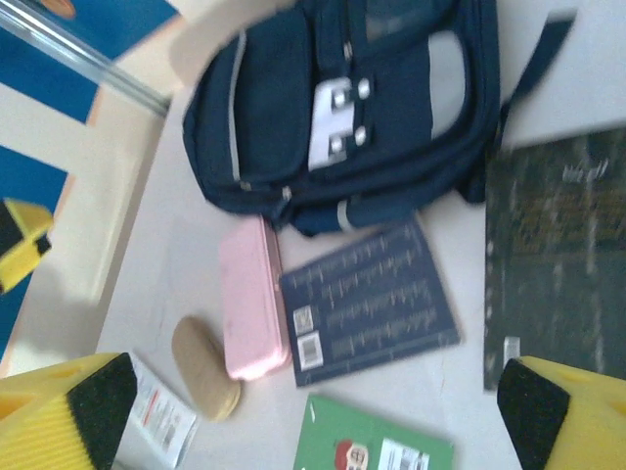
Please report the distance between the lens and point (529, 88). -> Around 36.5 cm.
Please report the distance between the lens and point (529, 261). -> Around 30.0 cm.
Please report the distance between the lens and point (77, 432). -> Around 7.4 cm.
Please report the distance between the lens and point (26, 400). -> Around 7.0 cm.
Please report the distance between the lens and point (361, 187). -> Around 39.5 cm.
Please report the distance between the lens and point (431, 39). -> Around 38.2 cm.
